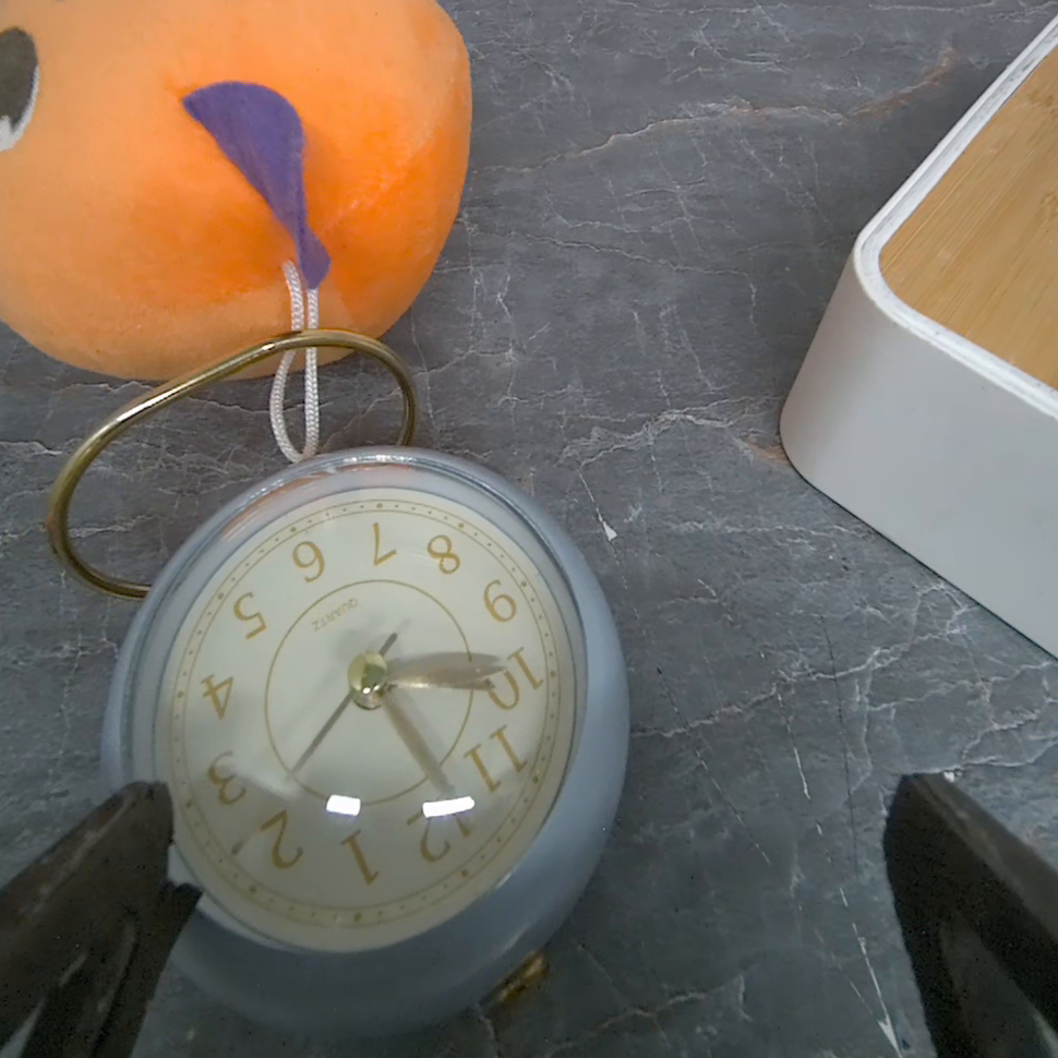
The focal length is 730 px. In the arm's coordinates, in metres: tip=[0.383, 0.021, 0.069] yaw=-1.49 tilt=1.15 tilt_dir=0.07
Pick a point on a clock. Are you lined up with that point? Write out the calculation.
Clock: at (368, 705)
Spot straight below the gripper: (533, 856)
Offset right in the picture ~ -0.026 m
Offset up in the picture ~ 0.019 m
Picture right, in the arm's axes = (cos(yaw), sin(yaw)) = (cos(-1.49), sin(-1.49)) = (0.081, -0.997)
Picture up, in the arm's axes = (-sin(yaw), cos(yaw)) = (0.997, 0.081)
Move = offset right * picture right + offset up * picture up = -0.026 * (0.081, -0.997) + 0.019 * (0.997, 0.081) = (0.017, 0.027) m
Target = tip + move = (0.383, 0.021) + (0.017, 0.027) = (0.400, 0.048) m
Length of the move = sqrt(0.017**2 + 0.027**2) = 0.032 m
Lined up (within 0.02 m)? 0.032 >= 0.02, so no
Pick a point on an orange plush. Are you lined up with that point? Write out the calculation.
Orange plush: at (215, 137)
Spot straight below the gripper: (533, 856)
Offset right in the picture ~ -0.057 m
Offset up in the picture ~ 0.100 m
Picture right, in the arm's axes = (cos(yaw), sin(yaw)) = (cos(-1.49), sin(-1.49)) = (0.081, -0.997)
Picture up, in the arm's axes = (-sin(yaw), cos(yaw)) = (0.997, 0.081)
Move = offset right * picture right + offset up * picture up = -0.057 * (0.081, -0.997) + 0.100 * (0.997, 0.081) = (0.095, 0.065) m
Target = tip + move = (0.383, 0.021) + (0.095, 0.065) = (0.478, 0.086) m
Length of the move = sqrt(0.095**2 + 0.065**2) = 0.115 m
Lined up (within 0.02 m)? 0.115 >= 0.02, so no
